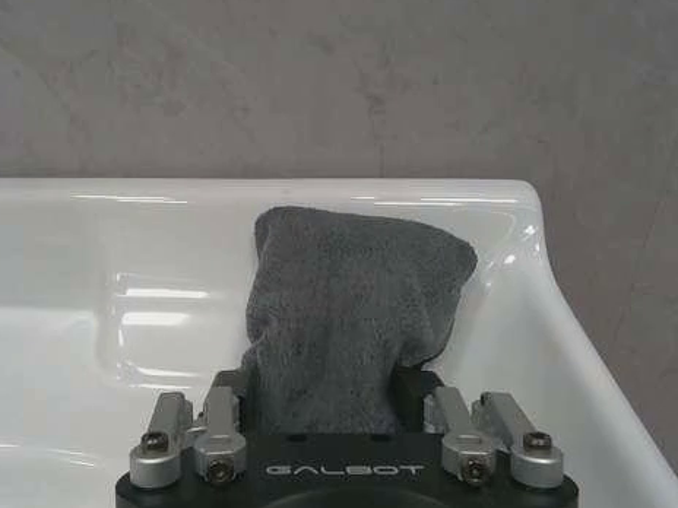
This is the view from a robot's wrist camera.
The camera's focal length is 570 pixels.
Along the viewing direction, how far away is the point at column 117, row 229, in centimeters? Answer in a sentence.
I'd estimate 27.7 cm.

Along the viewing direction, how far away is the point at column 208, row 140, in centimeters? Answer in a sentence.
I'd estimate 28.6 cm.

Along the viewing direction, how far away is the point at column 92, row 330, in centimeters? Answer in a sentence.
I'd estimate 27.7 cm.

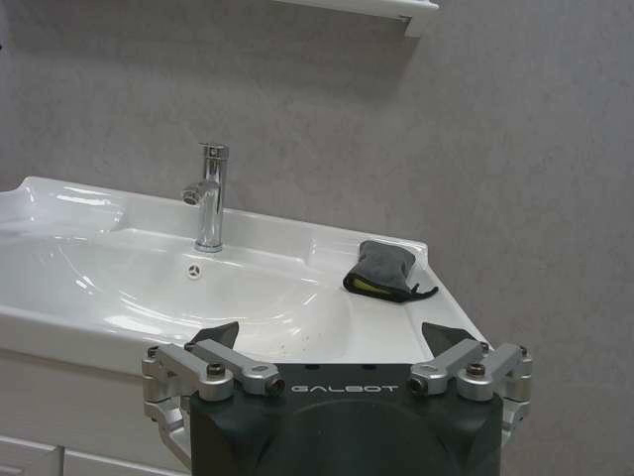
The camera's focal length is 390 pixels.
Along the viewing direction, how far away is the point at column 368, row 215, in centimeters? Answer in a sentence.
I'd estimate 75.0 cm.

Along the viewing direction, how far away is the point at column 146, row 35, in centimeters? Answer in a sentence.
I'd estimate 71.3 cm.

Along the viewing direction, how far away is the point at column 200, row 84, in centimeters? Answer in a sentence.
I'd estimate 72.3 cm.

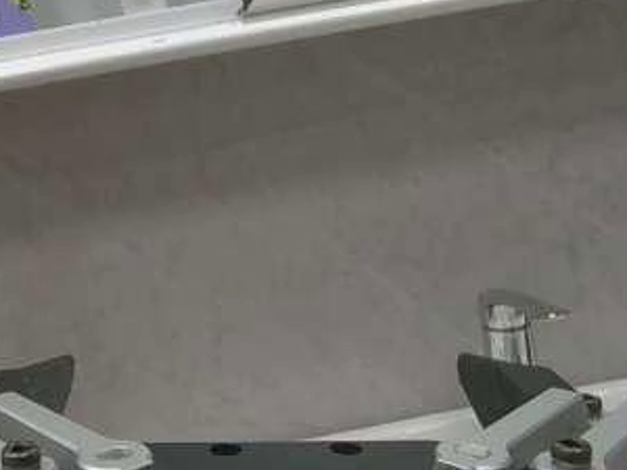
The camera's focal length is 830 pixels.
Along the viewing direction, how far away is the point at column 180, row 260, in centimeters? Answer in a sentence.
I'd estimate 76.0 cm.

Along the viewing direction, how far away is the point at column 289, row 310, in centimeters? Answer in a sentence.
I'd estimate 78.0 cm.

Along the viewing direction, how far away is the point at column 546, row 197, in centimeters? Answer in a sentence.
I'd estimate 80.2 cm.

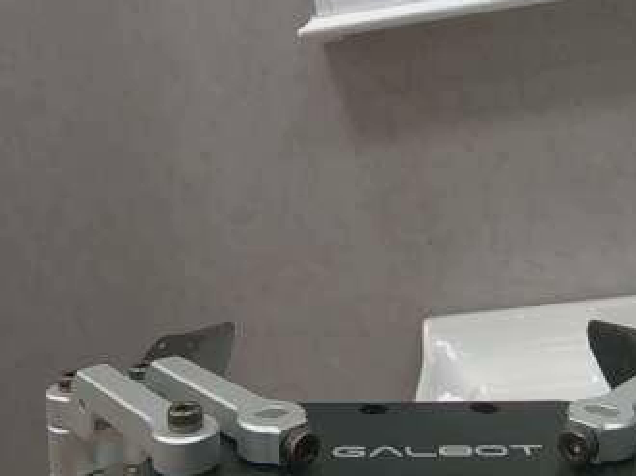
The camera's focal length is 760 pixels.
Along the viewing direction, how far away is the point at column 382, row 178, in centimeters? Answer in a sentence.
I'd estimate 95.0 cm.

Along the viewing direction, how far away is the point at column 309, row 394, in centimeters? Answer in a sentence.
I'd estimate 103.2 cm.

Along the viewing direction, how far away is the point at column 135, row 234, in centimeters? Answer in a sentence.
I'd estimate 104.0 cm.

